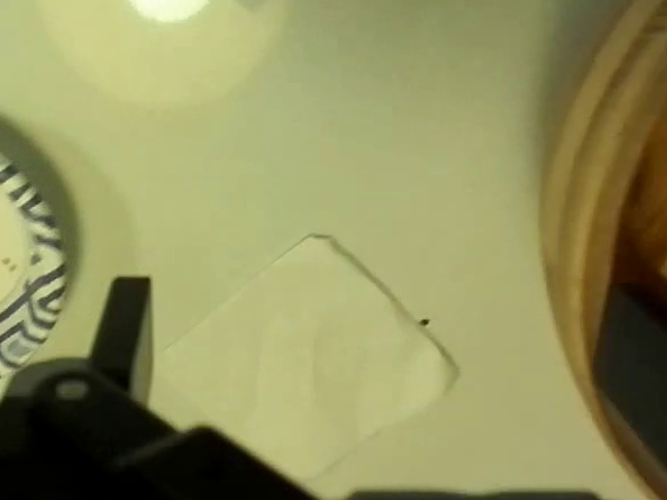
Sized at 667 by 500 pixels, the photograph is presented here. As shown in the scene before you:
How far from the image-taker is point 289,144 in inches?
16.16

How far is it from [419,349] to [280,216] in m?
0.110

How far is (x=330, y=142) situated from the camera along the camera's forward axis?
0.412 metres

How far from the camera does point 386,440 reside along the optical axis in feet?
1.623

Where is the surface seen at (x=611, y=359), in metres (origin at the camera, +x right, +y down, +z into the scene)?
(0.051, 0.020, 0.165)

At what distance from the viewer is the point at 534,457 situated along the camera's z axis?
0.507 m

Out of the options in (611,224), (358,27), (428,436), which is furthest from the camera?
(428,436)

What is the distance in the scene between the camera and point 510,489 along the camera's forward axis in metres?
0.517

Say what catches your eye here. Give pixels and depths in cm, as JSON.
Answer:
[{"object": "bowl", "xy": [589, 168], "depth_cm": 29.2}]

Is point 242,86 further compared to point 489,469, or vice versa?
point 489,469

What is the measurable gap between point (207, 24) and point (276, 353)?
18.4 cm

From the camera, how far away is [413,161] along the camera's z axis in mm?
419

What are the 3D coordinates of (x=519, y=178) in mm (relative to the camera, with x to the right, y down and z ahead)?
(90, -35, 427)

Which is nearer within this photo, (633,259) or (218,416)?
(633,259)

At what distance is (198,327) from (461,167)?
16.3cm

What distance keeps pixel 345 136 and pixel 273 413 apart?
16.9 cm

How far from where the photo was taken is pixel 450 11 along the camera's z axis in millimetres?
388

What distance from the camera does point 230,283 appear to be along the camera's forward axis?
442mm
